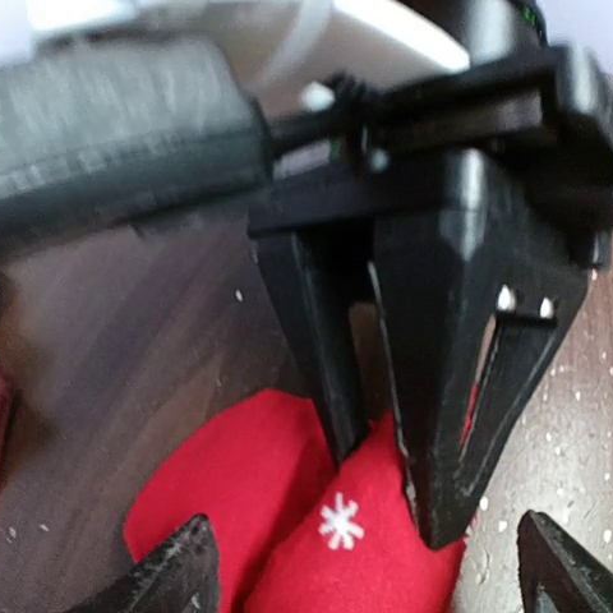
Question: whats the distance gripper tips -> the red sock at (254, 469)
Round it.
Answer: 0.04 meters

